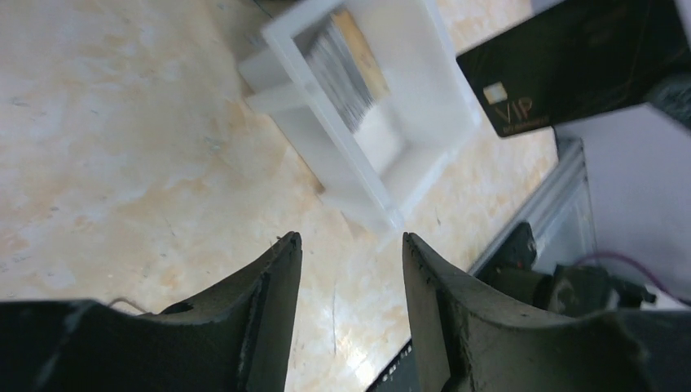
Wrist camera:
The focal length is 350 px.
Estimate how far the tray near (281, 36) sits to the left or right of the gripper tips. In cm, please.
3.4 centimetres to the left

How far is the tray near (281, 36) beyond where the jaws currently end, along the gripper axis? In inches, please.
3.4 inches

